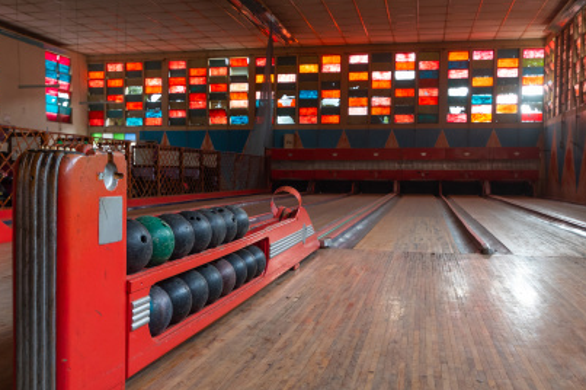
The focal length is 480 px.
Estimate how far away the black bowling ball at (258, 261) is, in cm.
303.1
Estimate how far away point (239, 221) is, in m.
2.799
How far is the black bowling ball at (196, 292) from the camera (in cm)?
218.4
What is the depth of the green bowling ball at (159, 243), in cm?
194.6
